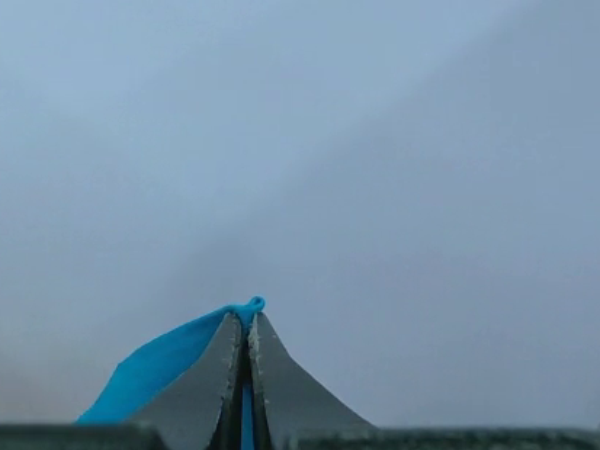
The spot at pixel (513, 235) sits 59.1 cm from the camera.
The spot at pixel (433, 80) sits 52.4 cm from the camera.
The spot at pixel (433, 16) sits 49.9 cm from the camera.
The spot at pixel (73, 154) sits 56.3 cm from the camera.
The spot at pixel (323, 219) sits 59.0 cm from the camera.
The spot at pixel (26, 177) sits 57.6 cm from the camera.
